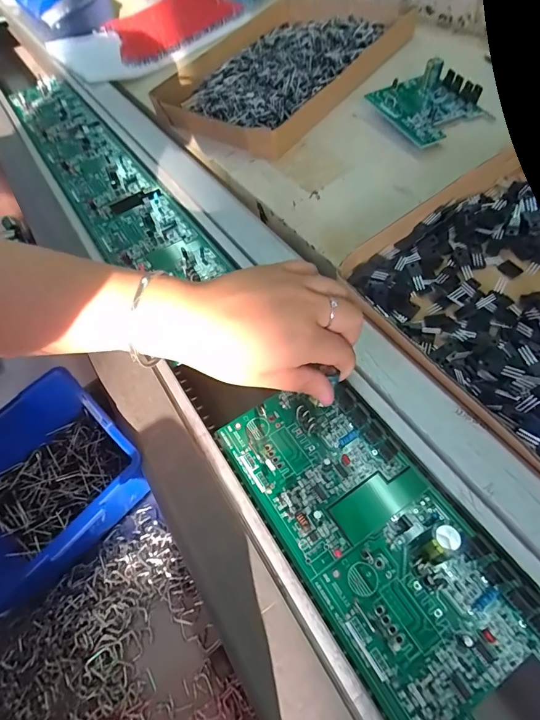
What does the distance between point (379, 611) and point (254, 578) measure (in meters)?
0.068

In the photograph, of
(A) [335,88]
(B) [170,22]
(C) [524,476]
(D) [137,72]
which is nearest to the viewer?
(C) [524,476]

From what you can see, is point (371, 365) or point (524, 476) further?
point (371, 365)

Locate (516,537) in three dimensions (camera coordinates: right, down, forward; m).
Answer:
(0.132, 0.096, 0.207)

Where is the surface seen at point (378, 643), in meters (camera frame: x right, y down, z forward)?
(0.055, 0.144, 0.196)

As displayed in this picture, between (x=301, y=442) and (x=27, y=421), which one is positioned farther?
(x=27, y=421)

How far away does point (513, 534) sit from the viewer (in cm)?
20.8

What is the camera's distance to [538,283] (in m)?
0.295

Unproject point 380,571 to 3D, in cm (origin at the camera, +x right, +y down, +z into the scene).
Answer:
(6.1, 11.7, 21.3)

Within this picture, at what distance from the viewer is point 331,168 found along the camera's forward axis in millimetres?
423

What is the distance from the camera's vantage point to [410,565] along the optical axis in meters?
0.214

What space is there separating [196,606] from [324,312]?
20.9 centimetres

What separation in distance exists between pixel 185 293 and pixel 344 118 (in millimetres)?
387

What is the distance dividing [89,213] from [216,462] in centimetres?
33.9

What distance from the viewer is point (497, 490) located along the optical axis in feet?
0.714

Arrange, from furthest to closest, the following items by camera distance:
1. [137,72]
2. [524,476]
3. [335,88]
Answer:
[137,72] > [335,88] > [524,476]

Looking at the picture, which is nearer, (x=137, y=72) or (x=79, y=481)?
(x=79, y=481)

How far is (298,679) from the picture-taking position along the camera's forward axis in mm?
182

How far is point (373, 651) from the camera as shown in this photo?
0.639ft

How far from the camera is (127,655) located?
9.56 inches

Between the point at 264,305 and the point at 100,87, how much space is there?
608 millimetres

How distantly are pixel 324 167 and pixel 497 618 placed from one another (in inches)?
16.45

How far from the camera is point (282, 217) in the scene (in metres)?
0.401
